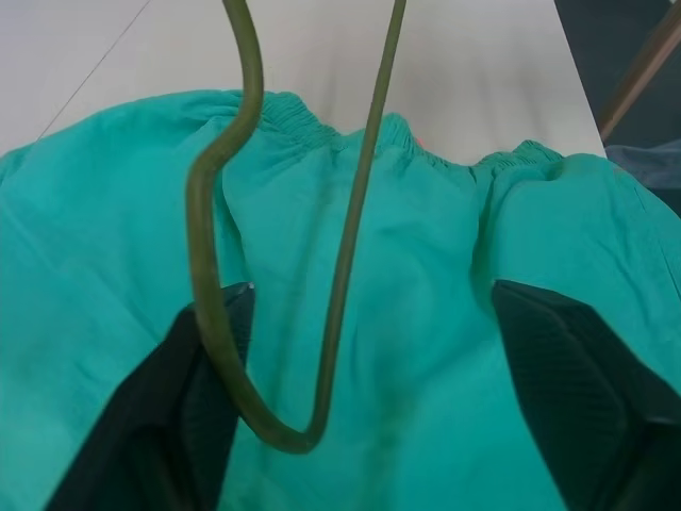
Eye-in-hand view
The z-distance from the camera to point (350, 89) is 11.6 inches.
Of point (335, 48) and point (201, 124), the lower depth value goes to point (201, 124).
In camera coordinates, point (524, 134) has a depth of 11.0 inches.
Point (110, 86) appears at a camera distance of 11.1 inches.
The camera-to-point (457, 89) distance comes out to 11.9 inches.
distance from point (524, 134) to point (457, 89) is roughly 2.4 inches
